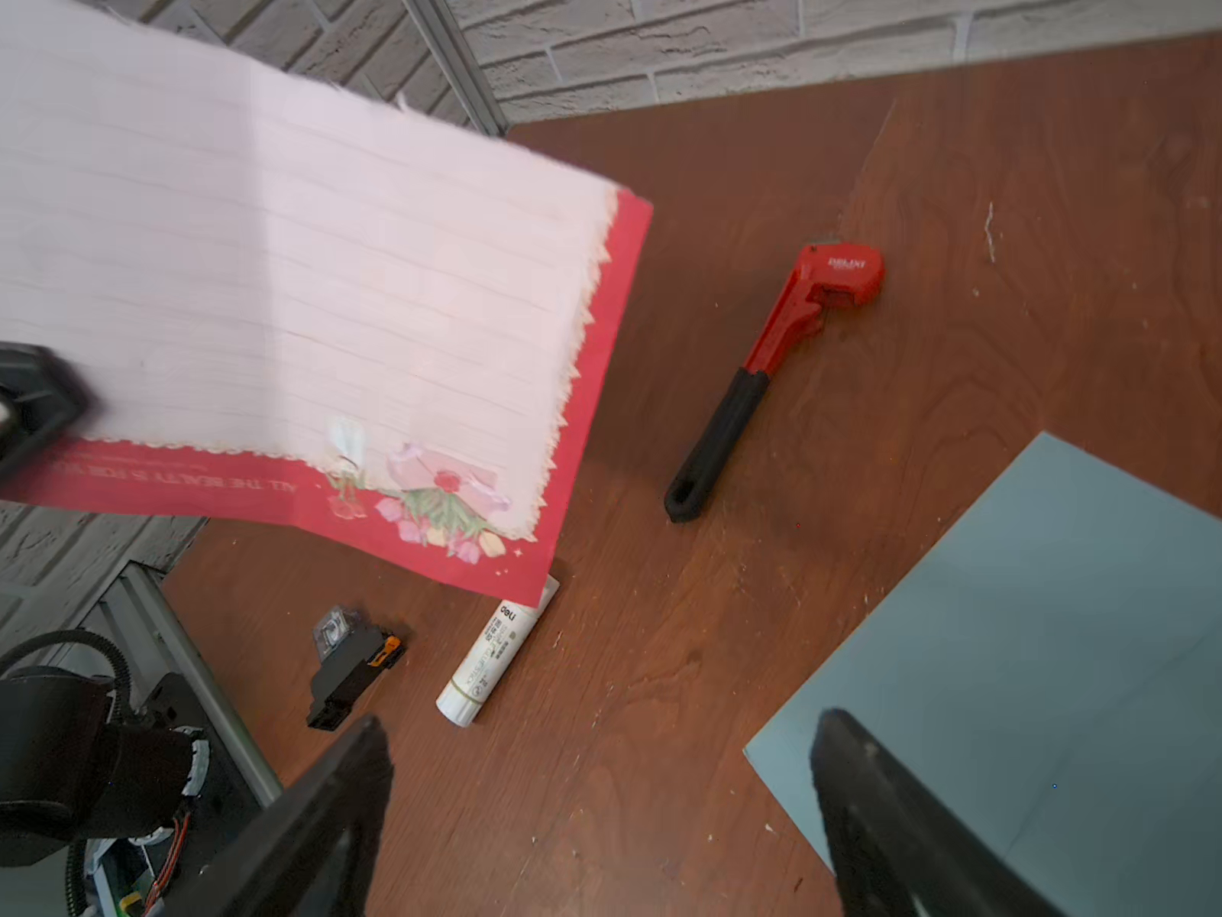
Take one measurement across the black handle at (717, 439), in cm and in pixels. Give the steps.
Actual span ≈ 10.8 cm
Opposite edges: (673, 521), (753, 373)
Span in pixels = sqrt((753 - 673)^2 + (521 - 373)^2) = 168 px
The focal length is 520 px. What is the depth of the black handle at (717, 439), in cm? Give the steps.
Depth = focal length * actual span / span in pixels = 520 * 10.8 / 168 = 33.4 cm
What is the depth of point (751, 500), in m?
0.319
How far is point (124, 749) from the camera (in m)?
0.336
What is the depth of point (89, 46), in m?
0.104
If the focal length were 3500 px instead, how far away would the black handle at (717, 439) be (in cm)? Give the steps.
Depth = focal length * actual span / span in pixels = 3500 * 10.8 / 168 = 225.0 cm
